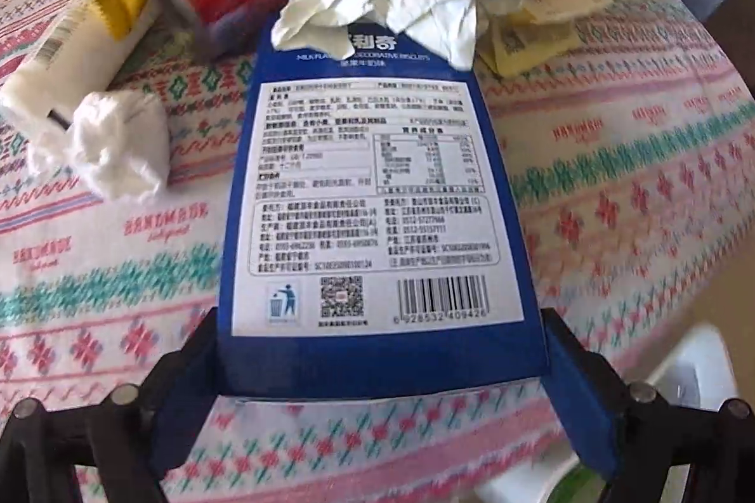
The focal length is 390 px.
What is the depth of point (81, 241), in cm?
14.2
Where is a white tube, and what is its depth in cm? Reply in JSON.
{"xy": [75, 57], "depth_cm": 12.2}
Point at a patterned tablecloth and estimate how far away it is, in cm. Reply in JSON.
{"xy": [49, 254], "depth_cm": 13.7}
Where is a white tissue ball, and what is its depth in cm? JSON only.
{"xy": [119, 143], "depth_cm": 13.0}
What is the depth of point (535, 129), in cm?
19.9
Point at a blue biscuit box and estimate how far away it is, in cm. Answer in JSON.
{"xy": [376, 215], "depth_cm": 12.7}
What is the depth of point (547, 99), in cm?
20.8
